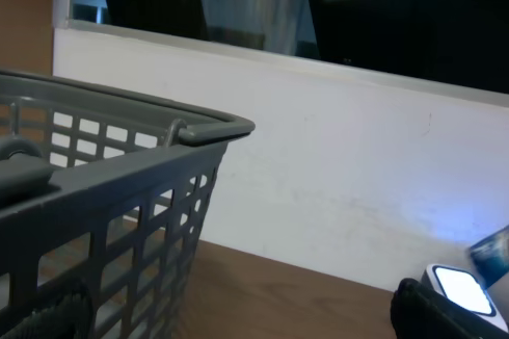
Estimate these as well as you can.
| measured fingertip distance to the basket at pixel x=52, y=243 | 2 inches. |
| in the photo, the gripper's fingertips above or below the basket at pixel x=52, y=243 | Below. |
